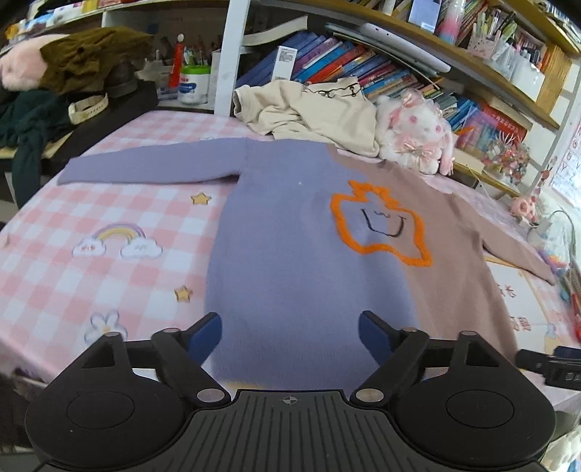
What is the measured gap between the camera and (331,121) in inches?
20.27

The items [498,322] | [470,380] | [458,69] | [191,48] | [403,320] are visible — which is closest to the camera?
[470,380]

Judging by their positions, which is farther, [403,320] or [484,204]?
[484,204]

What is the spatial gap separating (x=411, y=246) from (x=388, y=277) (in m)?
0.086

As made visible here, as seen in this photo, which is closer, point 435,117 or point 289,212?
point 289,212

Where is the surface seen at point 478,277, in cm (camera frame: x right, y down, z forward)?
(25.7, 3.7, 30.8)

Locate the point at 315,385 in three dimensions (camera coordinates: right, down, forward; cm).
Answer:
(1.7, 9.6, 17.6)

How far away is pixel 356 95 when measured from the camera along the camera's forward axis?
0.532m

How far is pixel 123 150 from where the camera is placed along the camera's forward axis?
0.361m

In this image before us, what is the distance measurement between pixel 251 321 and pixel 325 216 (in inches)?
6.56

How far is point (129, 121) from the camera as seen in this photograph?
46.4cm

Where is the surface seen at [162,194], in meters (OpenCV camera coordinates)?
(-0.158, -0.069, 0.303)

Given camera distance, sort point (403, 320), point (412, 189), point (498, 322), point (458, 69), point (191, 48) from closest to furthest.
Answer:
point (403, 320) → point (498, 322) → point (412, 189) → point (458, 69) → point (191, 48)

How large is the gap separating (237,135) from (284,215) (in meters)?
0.261

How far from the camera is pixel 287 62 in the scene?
475mm

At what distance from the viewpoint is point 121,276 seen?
0.686ft

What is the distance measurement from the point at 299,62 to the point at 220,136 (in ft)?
0.926

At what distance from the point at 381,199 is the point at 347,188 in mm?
55

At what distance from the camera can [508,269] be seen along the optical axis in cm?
36.0

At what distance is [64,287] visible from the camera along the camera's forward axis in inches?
7.17

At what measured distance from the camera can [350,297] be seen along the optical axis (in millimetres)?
237

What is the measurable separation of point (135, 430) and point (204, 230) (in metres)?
0.246

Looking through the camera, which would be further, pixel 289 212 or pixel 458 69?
pixel 458 69
